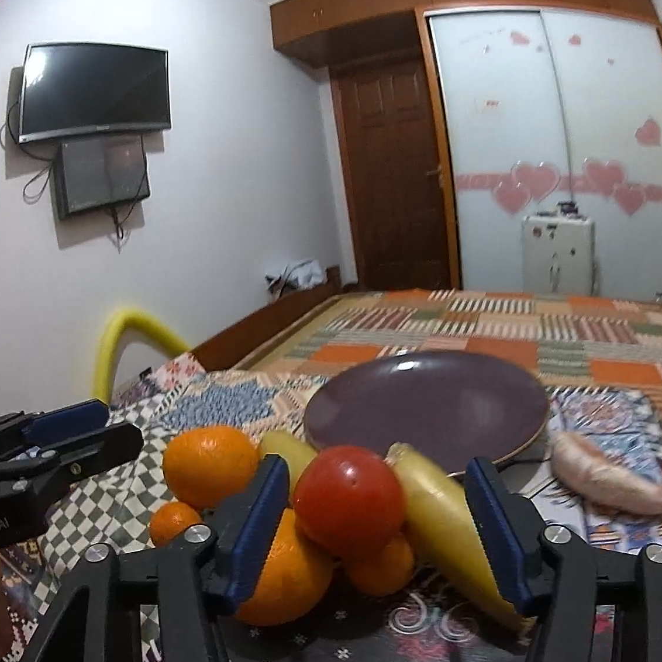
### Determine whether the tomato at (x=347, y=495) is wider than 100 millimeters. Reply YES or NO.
NO

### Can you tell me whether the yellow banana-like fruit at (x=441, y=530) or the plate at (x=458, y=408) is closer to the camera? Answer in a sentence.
Between the yellow banana-like fruit at (x=441, y=530) and the plate at (x=458, y=408), the one that comes first in depth is the yellow banana-like fruit.

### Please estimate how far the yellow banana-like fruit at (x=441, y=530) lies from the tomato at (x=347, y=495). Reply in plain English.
Straight-line distance, the yellow banana-like fruit at (x=441, y=530) to the tomato at (x=347, y=495): 49 millimeters.

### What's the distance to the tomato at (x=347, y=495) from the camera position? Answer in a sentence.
From the lens, the tomato at (x=347, y=495) is about 131 millimeters away.

